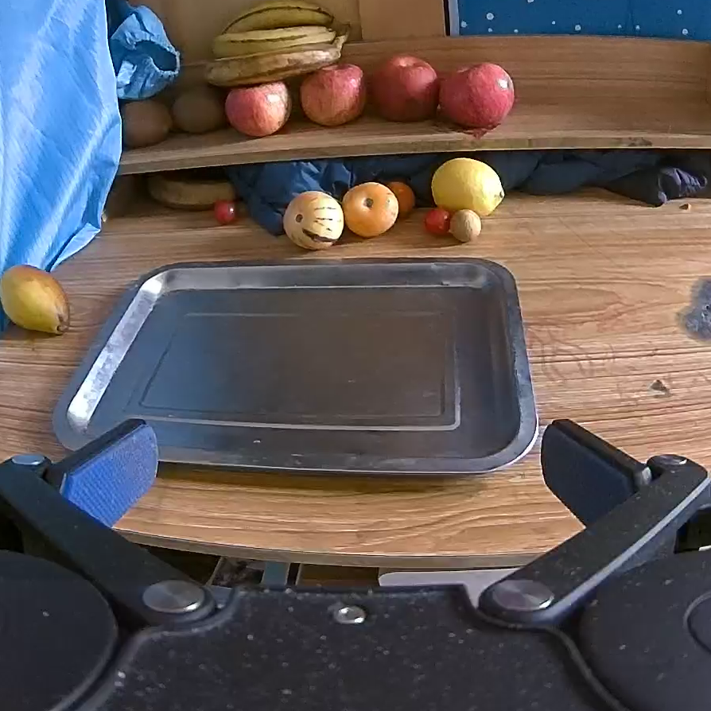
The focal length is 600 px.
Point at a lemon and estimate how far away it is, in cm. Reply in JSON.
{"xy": [466, 185], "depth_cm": 50.3}
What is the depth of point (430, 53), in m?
0.579
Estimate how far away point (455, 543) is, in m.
0.275
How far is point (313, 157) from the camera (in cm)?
54.9
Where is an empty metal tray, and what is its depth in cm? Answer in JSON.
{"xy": [494, 291], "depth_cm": 43.2}
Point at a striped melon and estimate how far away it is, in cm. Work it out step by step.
Position in the image: (312, 221)
Edges: (282, 220), (343, 220)
Size in pixels = 343 - 282 = 61 px
True size ≈ 5.3 cm
Depth = focal length · true size / size in pixels = 600 · 5.3 / 61 = 52.1 cm
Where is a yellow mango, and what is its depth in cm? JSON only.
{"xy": [34, 299], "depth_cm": 43.5}
